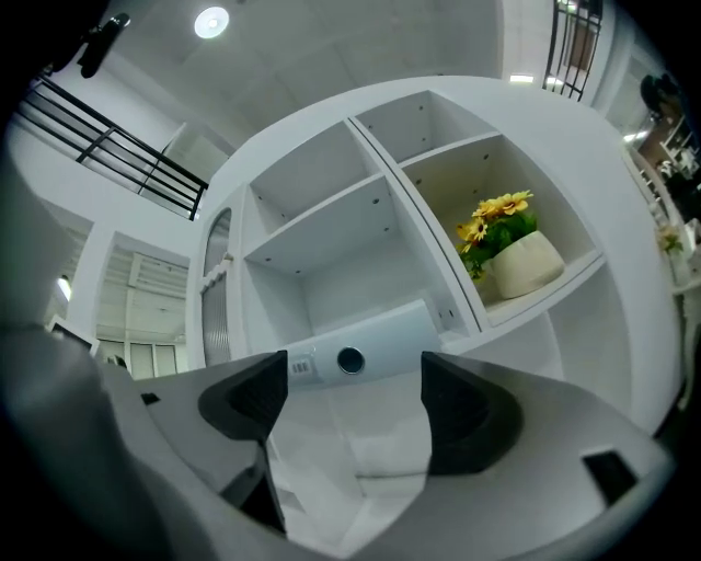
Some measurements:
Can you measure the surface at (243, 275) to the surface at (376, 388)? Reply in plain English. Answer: Roughly 19.0 inches in a straight line.
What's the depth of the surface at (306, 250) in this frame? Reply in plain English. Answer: Looks like 17.9 inches.
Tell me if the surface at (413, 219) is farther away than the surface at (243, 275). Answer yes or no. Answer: No.
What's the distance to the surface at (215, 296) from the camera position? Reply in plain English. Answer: 15.7 inches or so.
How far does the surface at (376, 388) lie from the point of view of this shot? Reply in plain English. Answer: 17.1 inches, roughly.
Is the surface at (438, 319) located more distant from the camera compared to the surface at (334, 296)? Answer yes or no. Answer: No.
